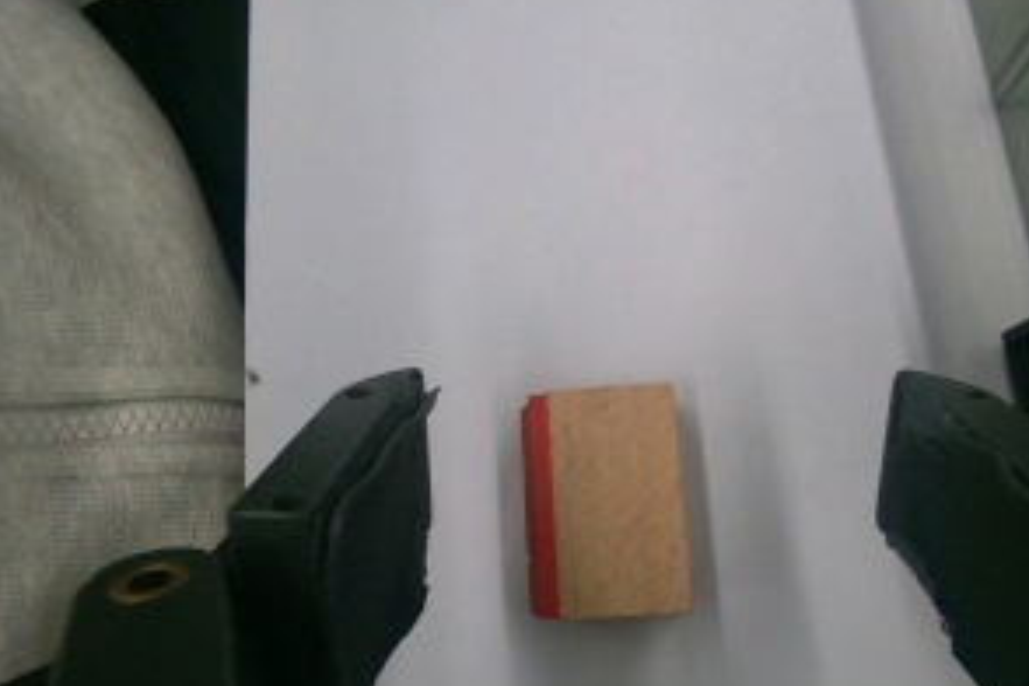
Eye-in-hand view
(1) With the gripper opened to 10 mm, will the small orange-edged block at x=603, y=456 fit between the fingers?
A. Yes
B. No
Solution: B.
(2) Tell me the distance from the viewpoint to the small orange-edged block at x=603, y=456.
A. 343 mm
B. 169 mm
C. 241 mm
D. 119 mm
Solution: D.
